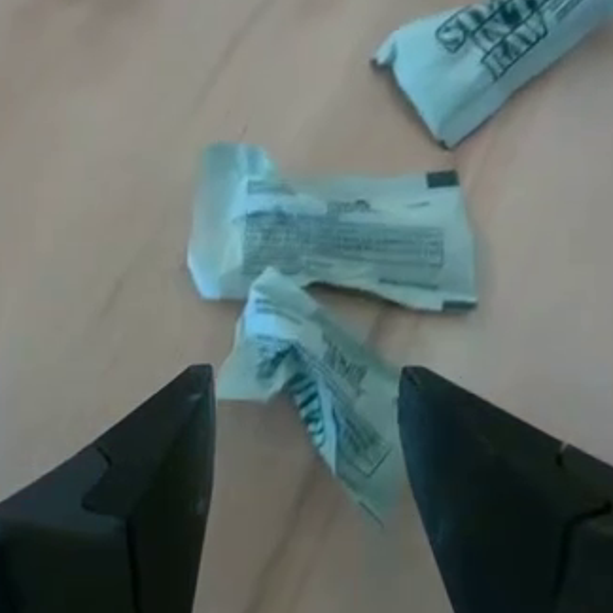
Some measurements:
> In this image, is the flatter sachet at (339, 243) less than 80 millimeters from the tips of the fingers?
yes
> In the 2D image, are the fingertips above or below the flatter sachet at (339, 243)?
below
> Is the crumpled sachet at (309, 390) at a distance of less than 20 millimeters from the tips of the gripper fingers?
yes
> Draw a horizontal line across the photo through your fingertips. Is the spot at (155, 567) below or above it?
below
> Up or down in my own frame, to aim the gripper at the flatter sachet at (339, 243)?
up
